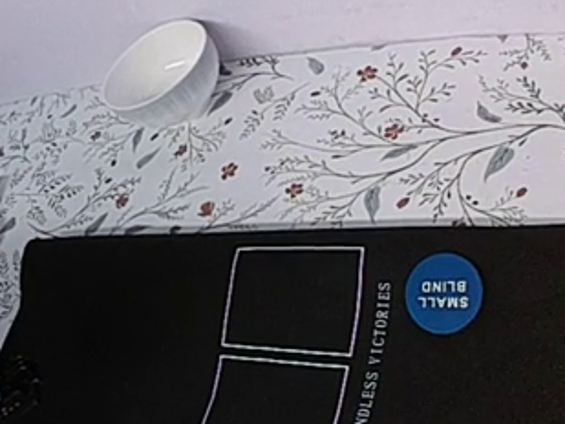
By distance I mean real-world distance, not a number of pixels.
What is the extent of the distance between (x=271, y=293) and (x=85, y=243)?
0.20 meters

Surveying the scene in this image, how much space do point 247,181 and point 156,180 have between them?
0.11 m

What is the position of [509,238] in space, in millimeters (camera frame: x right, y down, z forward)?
(140, 14, 369)

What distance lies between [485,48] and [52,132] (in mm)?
509

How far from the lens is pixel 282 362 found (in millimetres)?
398

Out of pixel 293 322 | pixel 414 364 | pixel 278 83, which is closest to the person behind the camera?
pixel 414 364

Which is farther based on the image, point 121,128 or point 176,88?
point 121,128

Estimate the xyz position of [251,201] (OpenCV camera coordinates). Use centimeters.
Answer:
(-2.5, -0.8, 50.0)

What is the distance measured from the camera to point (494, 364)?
1.099 ft

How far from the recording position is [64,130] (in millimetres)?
712

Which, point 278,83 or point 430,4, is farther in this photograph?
point 278,83

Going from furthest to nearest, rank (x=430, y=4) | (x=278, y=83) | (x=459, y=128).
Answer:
(x=278, y=83), (x=430, y=4), (x=459, y=128)

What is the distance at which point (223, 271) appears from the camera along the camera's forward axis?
446mm

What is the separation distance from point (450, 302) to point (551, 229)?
0.08 m

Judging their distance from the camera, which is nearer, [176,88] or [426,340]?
[426,340]

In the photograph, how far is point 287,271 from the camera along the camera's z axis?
1.388ft

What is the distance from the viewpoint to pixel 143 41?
60.4cm

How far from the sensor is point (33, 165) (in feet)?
2.30

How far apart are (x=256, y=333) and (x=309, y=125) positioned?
0.19 metres

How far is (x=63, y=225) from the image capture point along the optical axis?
1.974ft

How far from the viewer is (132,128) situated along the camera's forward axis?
0.64 meters

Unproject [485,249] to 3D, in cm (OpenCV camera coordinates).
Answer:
(12.6, 2.1, 37.1)

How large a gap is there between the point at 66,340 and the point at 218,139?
224 millimetres
